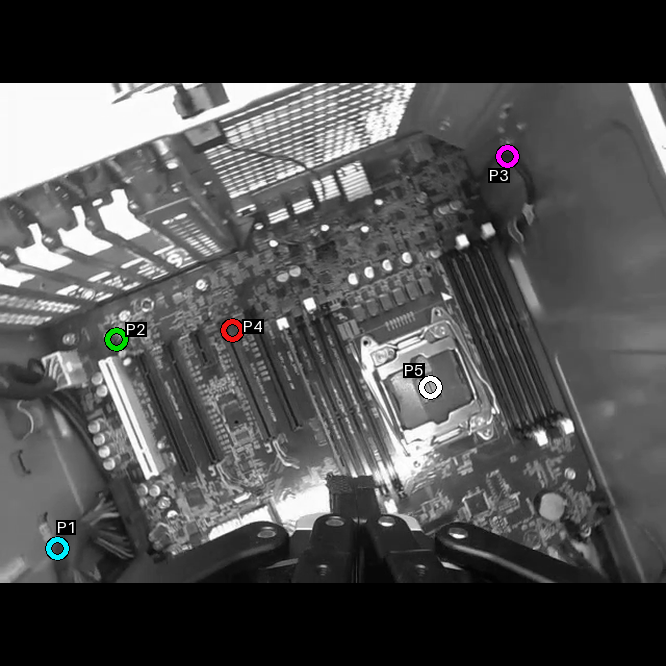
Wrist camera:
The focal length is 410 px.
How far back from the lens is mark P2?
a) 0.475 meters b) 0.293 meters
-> b)
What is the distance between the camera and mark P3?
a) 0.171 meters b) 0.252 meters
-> b)
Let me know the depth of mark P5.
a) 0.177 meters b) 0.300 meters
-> b)
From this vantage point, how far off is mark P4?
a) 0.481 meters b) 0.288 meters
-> b)
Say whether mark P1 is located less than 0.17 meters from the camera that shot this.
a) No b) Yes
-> a)
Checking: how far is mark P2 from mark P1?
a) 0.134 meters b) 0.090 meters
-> a)
